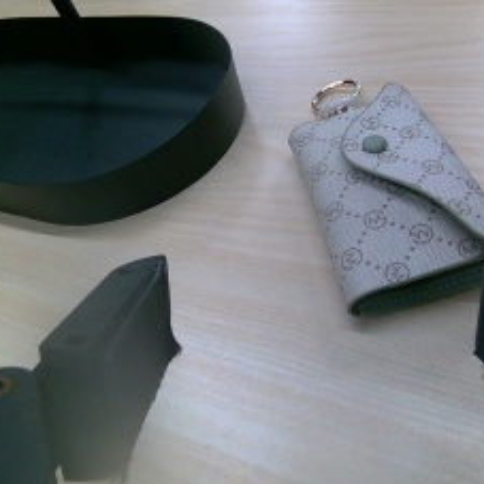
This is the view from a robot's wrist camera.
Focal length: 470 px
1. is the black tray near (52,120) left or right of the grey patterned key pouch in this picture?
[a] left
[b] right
[a]
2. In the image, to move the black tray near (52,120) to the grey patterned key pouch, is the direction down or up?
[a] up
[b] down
[b]
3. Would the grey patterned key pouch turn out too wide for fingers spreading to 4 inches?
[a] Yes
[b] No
[b]
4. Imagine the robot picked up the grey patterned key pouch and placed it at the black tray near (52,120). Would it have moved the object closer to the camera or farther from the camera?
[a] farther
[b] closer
[a]
